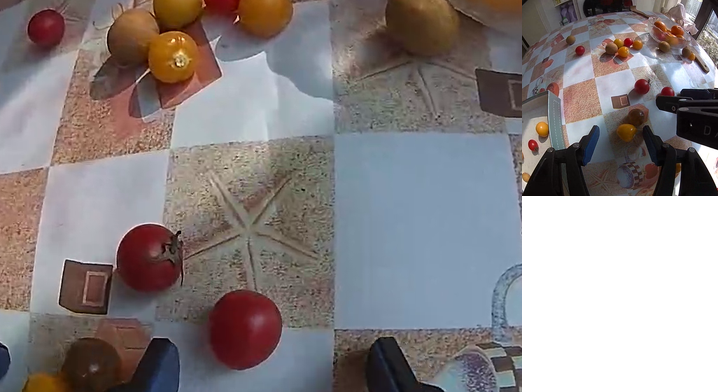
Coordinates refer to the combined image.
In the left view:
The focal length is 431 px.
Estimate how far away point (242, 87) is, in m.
0.161
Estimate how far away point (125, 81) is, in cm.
17.7
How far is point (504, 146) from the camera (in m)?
0.131
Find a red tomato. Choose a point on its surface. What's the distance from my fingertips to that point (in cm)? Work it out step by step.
Where the fingertips would meet: pixel (274, 358), depth ~ 12.9 cm
Red tomato: pixel (246, 327), depth ~ 12.3 cm
Ahead = object depth - fingertip depth = 12.3 - 12.9 = -0.6 cm
Right of the fingertips ~ -0.8 cm
Down from the fingertips ~ -1.1 cm
Distance = sqrt(ahead**2 + right**2 + down**2) = sqrt((-0.6)**2 + (-0.8)**2 + (-1.1)**2) = 1.5 cm
